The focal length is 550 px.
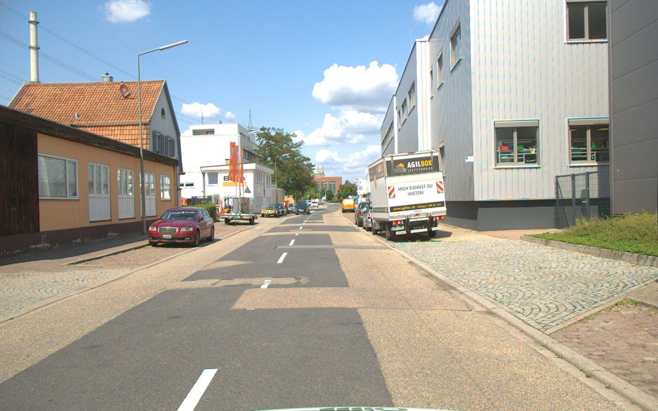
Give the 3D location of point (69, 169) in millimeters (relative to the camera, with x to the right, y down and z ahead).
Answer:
(-9274, -1091, 19342)

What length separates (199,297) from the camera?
929 centimetres

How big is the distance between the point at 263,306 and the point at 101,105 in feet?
118

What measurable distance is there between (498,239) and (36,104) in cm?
3496

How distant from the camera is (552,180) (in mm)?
22810

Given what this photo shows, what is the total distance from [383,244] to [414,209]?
70.5 inches

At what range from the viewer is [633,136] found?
16.3 metres

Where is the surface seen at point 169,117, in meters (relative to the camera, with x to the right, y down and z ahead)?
(-12.94, -6.30, 43.46)

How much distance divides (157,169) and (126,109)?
11.3 meters

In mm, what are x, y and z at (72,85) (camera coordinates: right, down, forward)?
(-19761, -8390, 41785)

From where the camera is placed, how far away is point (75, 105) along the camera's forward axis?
3972cm

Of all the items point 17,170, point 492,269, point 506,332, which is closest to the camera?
point 506,332

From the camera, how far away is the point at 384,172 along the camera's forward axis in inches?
839

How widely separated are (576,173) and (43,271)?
1799 centimetres

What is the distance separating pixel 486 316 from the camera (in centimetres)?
777

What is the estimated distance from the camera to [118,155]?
24180 millimetres

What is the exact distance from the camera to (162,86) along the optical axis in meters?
41.4

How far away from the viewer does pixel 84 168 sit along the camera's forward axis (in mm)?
20614

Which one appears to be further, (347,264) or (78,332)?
(347,264)

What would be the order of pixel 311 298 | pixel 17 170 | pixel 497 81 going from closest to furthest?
pixel 311 298 → pixel 17 170 → pixel 497 81

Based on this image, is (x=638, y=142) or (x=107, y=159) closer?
(x=638, y=142)

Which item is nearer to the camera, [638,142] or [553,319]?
[553,319]

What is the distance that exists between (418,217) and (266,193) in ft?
196
